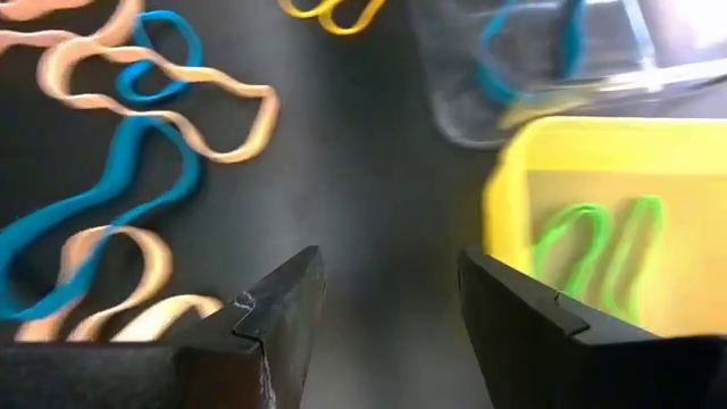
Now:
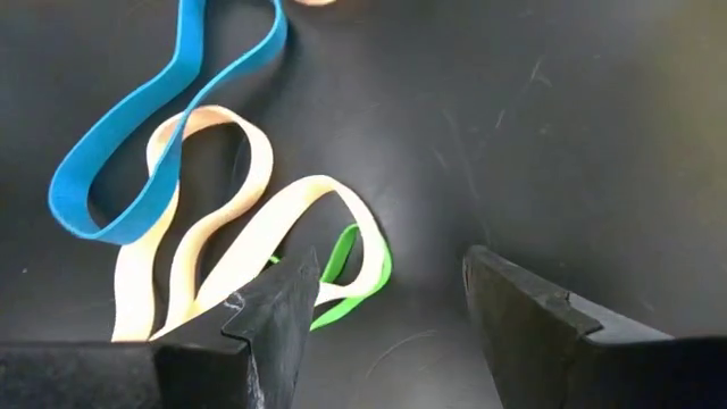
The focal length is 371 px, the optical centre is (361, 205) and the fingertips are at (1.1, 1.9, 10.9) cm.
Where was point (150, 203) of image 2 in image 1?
[66, 292]
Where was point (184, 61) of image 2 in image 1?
[110, 190]
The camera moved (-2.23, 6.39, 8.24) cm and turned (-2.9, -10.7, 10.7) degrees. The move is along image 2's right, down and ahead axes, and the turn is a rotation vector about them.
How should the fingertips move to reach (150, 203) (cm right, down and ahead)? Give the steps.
Same point in image 1: (66, 292)
Lens distortion: small
Corrected for the turn = (66, 292) rotated by (2.9, 10.7, -10.7) degrees = (184, 305)
Parallax in y = 305 - 203 = 102 px
Pixels from centre = 305 - 205 = 100 px
Depth = (focal length · move down - pixels from centre · move ahead) / parallax = (371 · 6.39 - 100 · 8.24) / 102 = (2370.69 - 824) / 102 = 1546.69 / 102 = 15.2 cm
Right of the camera = (x - centre x) · depth / focal length = (150 - 361) · 15.2 / 371 = -8.6 cm
Down from the camera = (y - centre y) · depth / focal length = (203 - 205) · 15.2 / 371 = -0.1 cm
From the fingertips = (right, down, depth) - fingertips = (-8.6, -0.1, 15.2) - (1.1, 1.9, 10.9) = (-9.7, -2.0, 4.3) cm
Is that point where the fingertips would close? no
